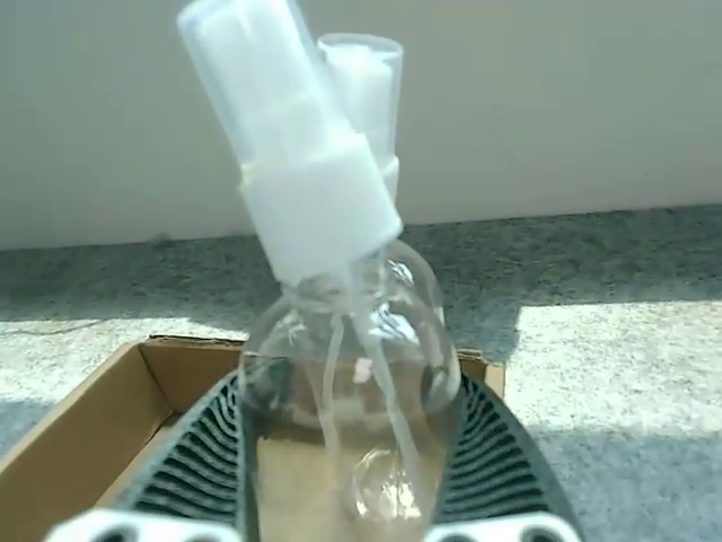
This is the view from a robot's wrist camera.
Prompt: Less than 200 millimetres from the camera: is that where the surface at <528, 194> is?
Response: no

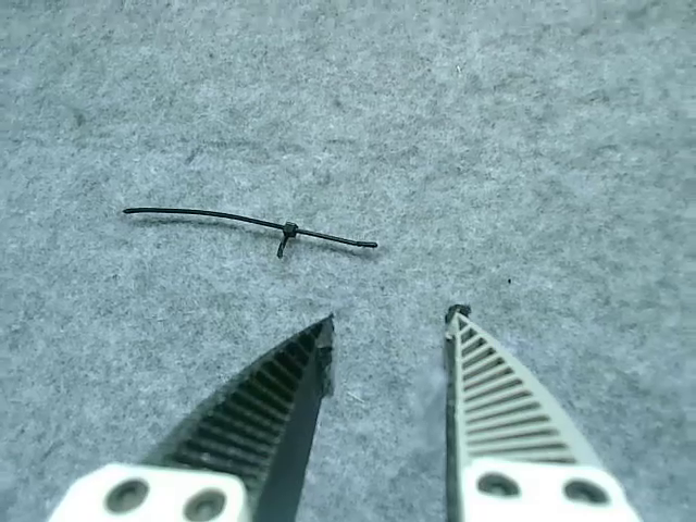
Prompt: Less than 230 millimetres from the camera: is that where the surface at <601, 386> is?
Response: yes

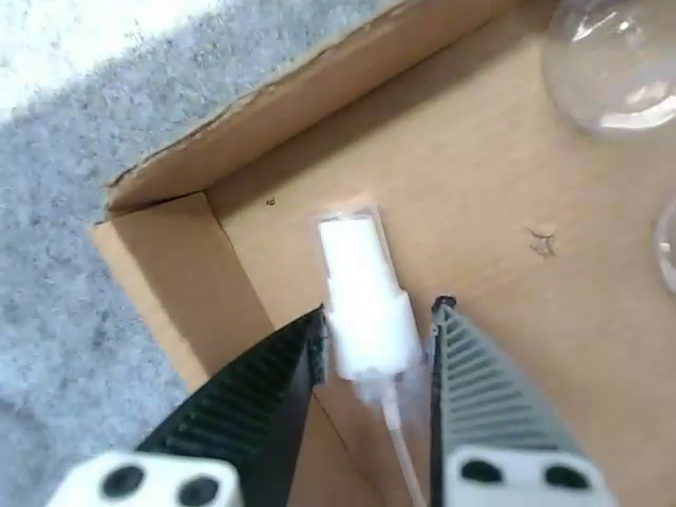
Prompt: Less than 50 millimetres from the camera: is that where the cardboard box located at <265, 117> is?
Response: no

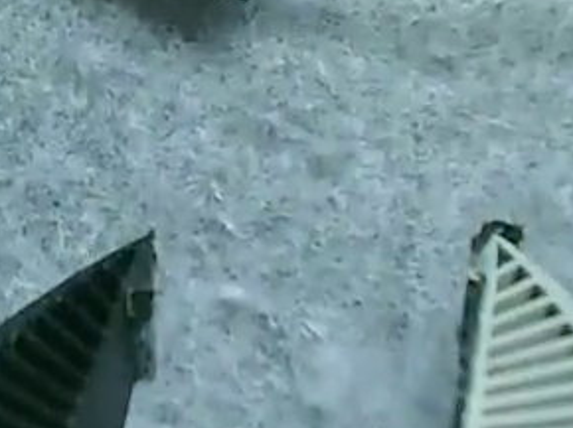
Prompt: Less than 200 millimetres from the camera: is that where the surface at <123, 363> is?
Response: yes

